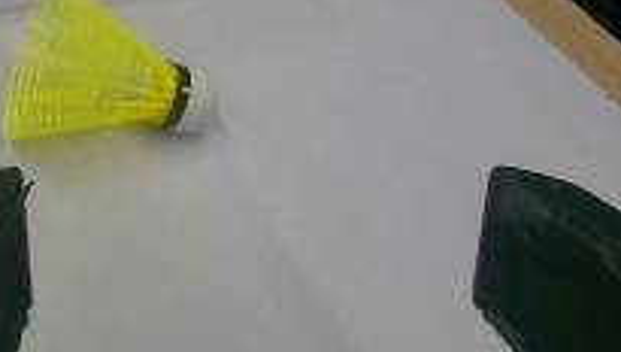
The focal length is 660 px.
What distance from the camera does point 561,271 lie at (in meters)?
0.086

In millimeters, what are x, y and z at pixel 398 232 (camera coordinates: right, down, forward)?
(35, 23, 281)

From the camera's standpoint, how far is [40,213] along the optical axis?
0.222 m

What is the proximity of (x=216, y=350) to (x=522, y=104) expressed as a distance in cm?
22.6

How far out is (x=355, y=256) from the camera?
264 mm

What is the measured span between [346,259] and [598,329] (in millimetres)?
183

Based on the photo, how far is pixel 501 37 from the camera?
402mm

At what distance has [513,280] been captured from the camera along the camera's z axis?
95 mm

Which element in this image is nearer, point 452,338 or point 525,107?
point 452,338

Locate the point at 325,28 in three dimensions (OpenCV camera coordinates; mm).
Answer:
(7, -77, 349)

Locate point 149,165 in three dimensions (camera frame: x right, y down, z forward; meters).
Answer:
(-0.063, -0.004, 0.254)

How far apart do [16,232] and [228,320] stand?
15.3cm

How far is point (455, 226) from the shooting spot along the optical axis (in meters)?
0.295

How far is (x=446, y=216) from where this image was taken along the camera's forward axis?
29.6cm

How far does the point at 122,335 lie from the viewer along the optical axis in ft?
0.682

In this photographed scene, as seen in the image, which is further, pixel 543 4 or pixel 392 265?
pixel 543 4

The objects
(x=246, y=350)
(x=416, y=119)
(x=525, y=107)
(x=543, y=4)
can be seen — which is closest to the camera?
(x=246, y=350)

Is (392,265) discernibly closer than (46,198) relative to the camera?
No

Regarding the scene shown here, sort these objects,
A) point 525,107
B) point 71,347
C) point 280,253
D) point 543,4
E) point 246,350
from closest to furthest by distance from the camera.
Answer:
point 71,347 < point 246,350 < point 280,253 < point 525,107 < point 543,4

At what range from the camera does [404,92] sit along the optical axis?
1.112 feet

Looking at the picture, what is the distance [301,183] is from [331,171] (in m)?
0.017

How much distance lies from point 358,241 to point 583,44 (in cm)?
27.1

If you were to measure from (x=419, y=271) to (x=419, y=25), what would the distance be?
0.163 meters
